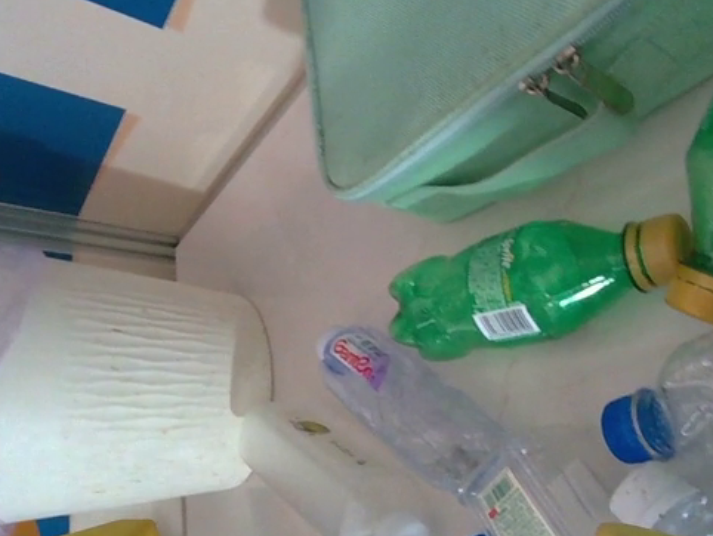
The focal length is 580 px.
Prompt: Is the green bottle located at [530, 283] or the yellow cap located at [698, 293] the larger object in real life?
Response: green bottle

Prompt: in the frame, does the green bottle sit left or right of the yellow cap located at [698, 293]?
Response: left

